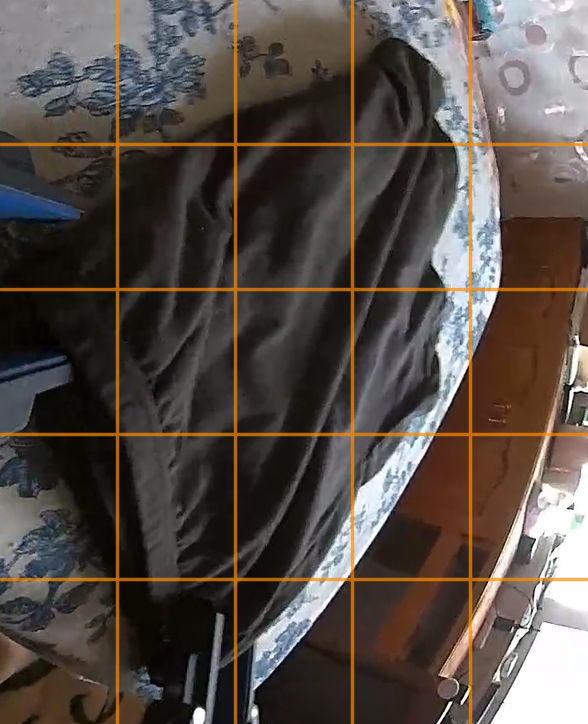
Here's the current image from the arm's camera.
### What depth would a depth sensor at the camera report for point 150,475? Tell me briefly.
The camera is 14.2 centimeters from point 150,475.

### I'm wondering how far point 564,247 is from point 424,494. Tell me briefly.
Straight line: 126.7 centimeters.

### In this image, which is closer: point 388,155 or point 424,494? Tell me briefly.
Point 388,155 is closer to the camera.

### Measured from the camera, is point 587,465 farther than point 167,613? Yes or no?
yes

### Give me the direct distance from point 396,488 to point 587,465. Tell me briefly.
155.4 centimeters

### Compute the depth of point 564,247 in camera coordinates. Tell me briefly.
Roughly 191.8 centimeters from the viewpoint.

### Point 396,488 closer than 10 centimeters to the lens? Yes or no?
no

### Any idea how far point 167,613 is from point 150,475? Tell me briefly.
Roughly 7.5 centimeters.

